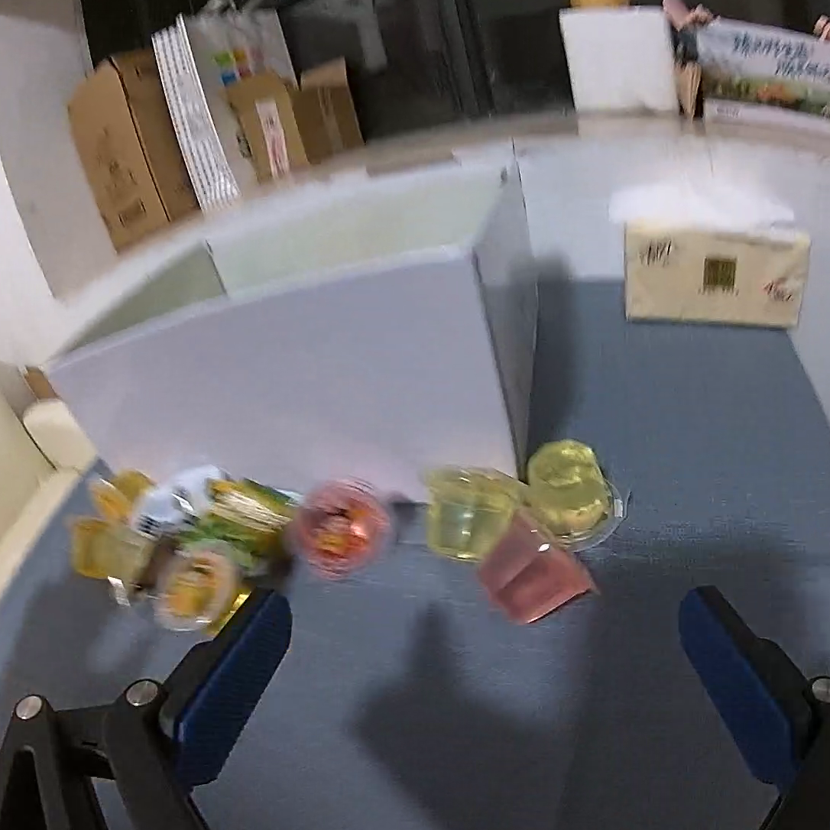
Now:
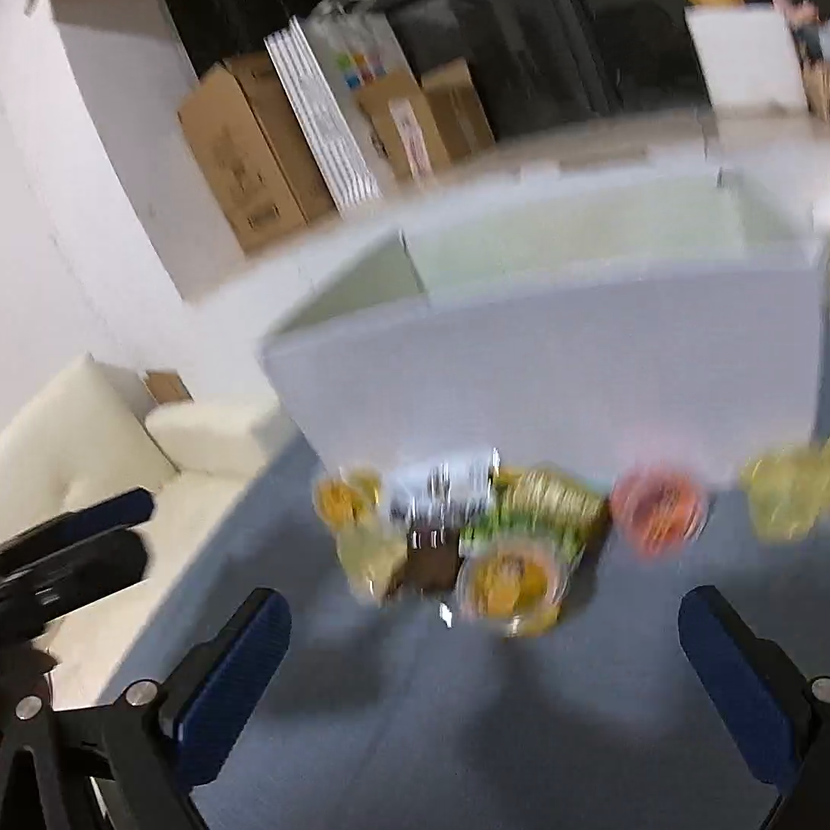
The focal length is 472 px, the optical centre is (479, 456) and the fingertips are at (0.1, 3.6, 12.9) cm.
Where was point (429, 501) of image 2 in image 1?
[174, 509]
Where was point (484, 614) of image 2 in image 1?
[175, 616]
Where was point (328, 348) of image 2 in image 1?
[107, 357]
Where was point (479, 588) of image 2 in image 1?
[167, 591]
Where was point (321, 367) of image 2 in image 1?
[102, 376]
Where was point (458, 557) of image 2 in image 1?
[170, 563]
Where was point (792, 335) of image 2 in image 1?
[461, 339]
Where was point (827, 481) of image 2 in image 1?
[515, 502]
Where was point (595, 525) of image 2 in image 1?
[283, 537]
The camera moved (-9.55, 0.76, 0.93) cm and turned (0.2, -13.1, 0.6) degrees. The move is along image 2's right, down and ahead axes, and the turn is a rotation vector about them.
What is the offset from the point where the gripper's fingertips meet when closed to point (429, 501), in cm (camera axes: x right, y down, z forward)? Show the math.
Match in image 1: (174, 509)
Lens distortion: too large to triangulate
Depth: about 25.6 cm
Right of the camera = (x - centre x) * depth / focal length = (429 - 479) * 25.6 / 472 = -2.7 cm
Down from the camera = (y - centre y) * depth / focal length = (501 - 456) * 25.6 / 472 = 2.4 cm
Offset = (right, down, depth) - fingertips = (-2.7, 2.4, 25.6) - (0.1, 3.6, 12.9) = (-2.8, -1.2, 12.7) cm
Between the fingers? no
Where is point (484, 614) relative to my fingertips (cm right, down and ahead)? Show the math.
Match in image 1: (175, 616)
Lens distortion: too large to triangulate
Depth: about 18.2 cm
Right of the camera: about 0.2 cm
Down from the camera: about 6.3 cm
Offset = (right, down, depth) - fingertips = (0.2, 6.3, 18.2) - (0.1, 3.6, 12.9) = (0.1, 2.7, 5.3) cm
Between the fingers? no
